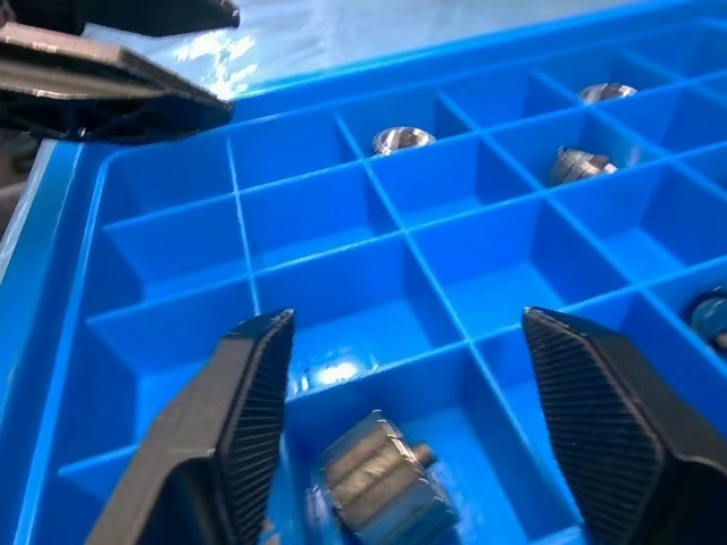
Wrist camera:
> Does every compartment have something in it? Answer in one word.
No
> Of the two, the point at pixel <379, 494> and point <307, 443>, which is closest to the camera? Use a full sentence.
Weighing the point at pixel <379, 494> against point <307, 443> for camera distance, the nearer is the point at pixel <379, 494>.
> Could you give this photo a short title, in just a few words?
Gripper over a compartmented tray
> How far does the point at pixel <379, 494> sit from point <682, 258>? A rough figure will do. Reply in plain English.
Straight-line distance, point <682, 258> to the point at pixel <379, 494>: 6 in.
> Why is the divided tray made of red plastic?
The divided tray is actually blue, and the photo doesn't show why that colour was chosen.
